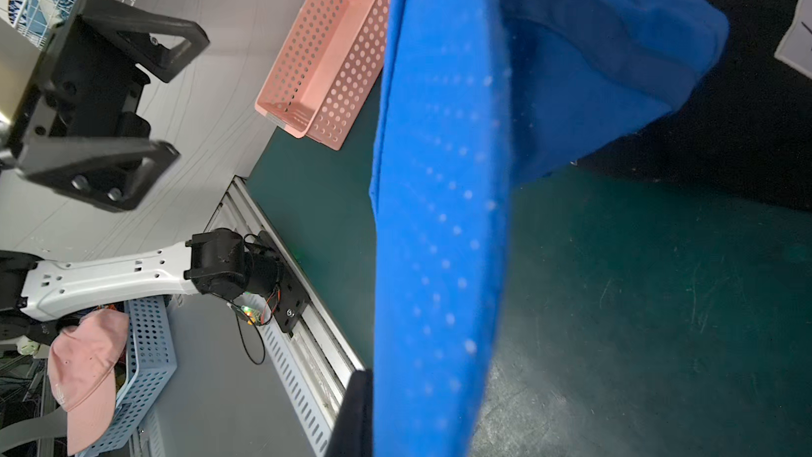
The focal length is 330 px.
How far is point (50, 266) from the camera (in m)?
0.425
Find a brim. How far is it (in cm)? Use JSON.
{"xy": [90, 417], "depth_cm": 65.3}
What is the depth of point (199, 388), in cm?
64.6
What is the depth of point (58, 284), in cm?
41.9
